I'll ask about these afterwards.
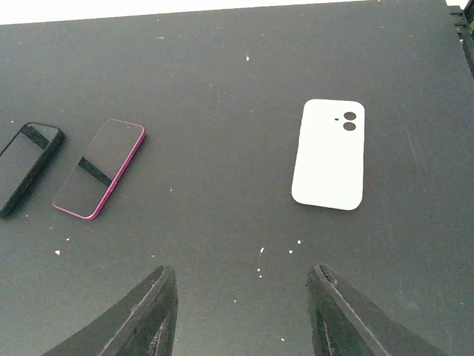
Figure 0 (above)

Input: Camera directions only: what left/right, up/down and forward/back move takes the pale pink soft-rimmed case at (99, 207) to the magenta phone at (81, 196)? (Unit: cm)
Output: 3.0 cm to the left, 1.2 cm up, 1.3 cm forward
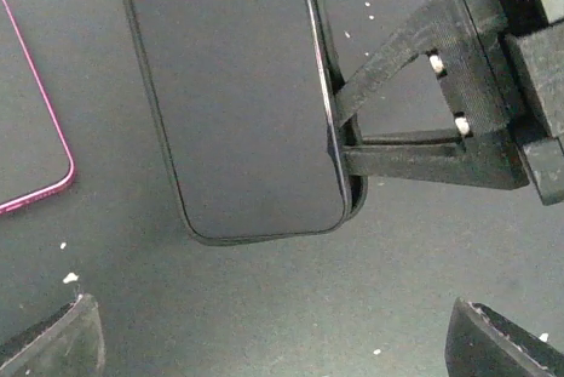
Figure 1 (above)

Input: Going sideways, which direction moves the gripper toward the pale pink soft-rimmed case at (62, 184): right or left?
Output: left
